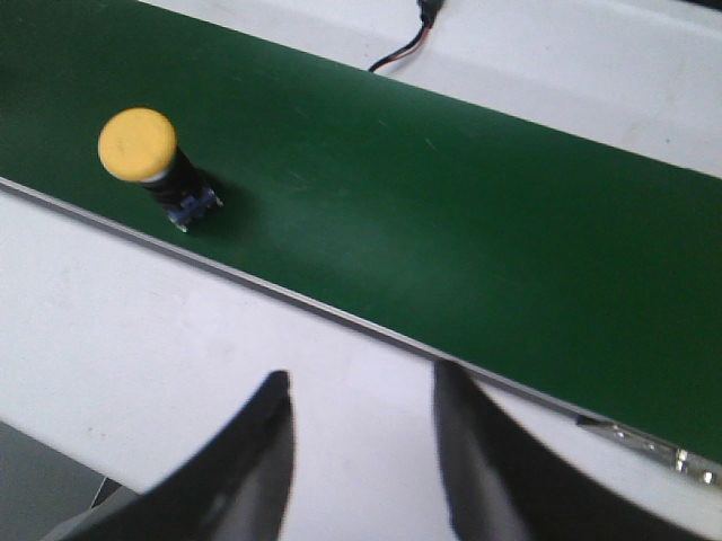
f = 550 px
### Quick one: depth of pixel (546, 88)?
The depth is 41.6 cm.

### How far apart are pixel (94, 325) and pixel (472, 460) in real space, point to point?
I'd say 38.2 cm.

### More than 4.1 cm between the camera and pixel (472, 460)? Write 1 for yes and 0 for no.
1

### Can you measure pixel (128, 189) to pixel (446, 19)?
Roughly 27.2 cm.

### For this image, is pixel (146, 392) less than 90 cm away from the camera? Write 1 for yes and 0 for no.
1

